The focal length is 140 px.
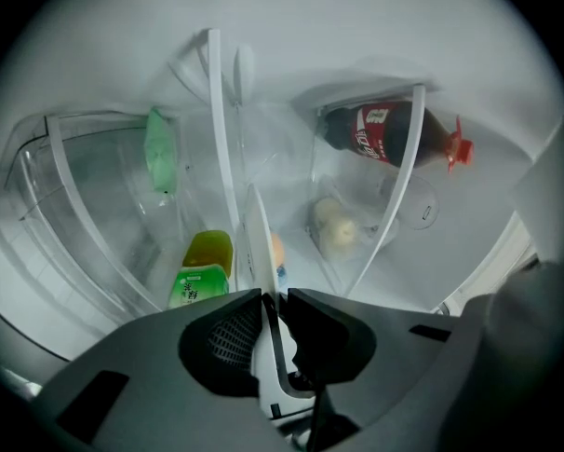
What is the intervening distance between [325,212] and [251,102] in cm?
33.5

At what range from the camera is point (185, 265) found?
0.885 feet

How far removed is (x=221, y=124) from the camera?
7.6 centimetres

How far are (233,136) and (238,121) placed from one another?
3.9 centimetres

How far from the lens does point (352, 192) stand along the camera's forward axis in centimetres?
44.1

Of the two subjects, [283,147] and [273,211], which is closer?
[283,147]

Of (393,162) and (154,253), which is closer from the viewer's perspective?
(393,162)

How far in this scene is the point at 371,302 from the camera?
293mm

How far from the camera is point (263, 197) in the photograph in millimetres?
416

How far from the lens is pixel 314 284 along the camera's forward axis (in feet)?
1.139

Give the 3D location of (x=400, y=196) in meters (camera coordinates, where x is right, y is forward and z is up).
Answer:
(0.156, 0.151, 0.038)

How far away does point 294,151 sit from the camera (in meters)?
0.357

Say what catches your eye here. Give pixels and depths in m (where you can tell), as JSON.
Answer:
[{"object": "plate", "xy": [257, 233]}, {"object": "green packet", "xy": [159, 149], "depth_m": 0.179}, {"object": "green tea bottle", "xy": [203, 270], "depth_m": 0.261}, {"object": "egg", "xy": [276, 253]}, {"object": "cola bottle", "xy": [392, 136], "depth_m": 0.143}]

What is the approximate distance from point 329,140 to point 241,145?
0.732ft

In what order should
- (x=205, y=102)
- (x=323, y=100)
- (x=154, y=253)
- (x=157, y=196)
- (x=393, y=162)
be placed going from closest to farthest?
(x=393, y=162) < (x=205, y=102) < (x=323, y=100) < (x=157, y=196) < (x=154, y=253)

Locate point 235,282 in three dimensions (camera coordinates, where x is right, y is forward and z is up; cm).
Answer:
(-12.3, 34.7, -15.1)

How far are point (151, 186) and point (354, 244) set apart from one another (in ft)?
1.556

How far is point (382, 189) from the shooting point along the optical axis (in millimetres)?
372
